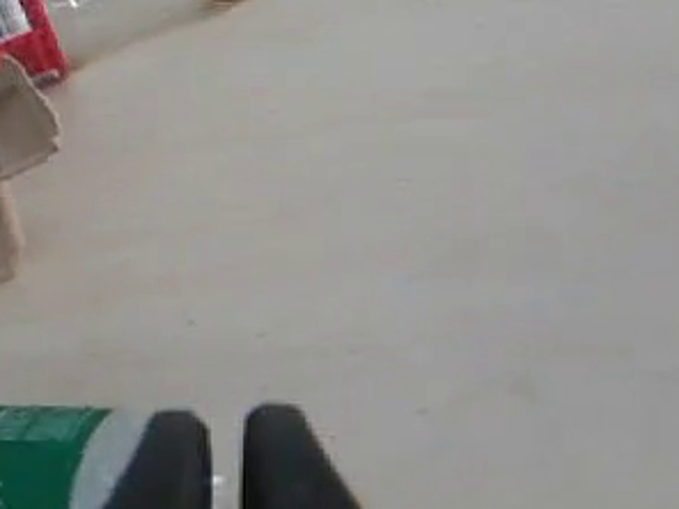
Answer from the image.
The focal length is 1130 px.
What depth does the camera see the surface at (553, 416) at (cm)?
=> 33.9 cm
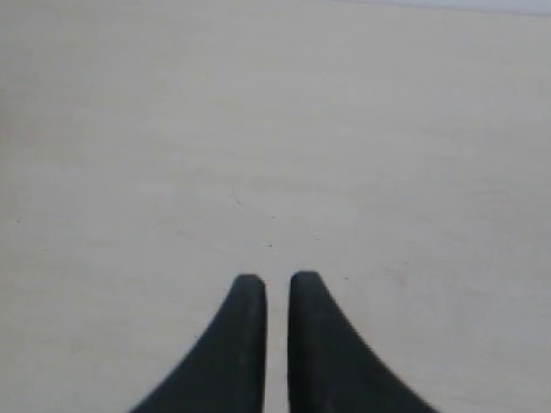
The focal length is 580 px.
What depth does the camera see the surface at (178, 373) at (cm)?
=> 8.2 cm
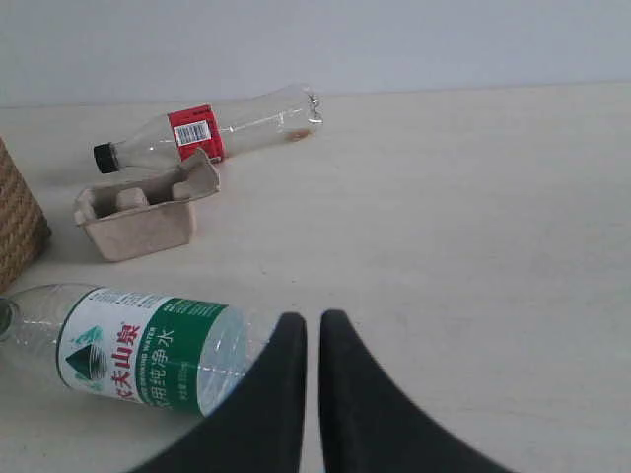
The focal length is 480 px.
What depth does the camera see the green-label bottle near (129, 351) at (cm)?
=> 27.1 cm
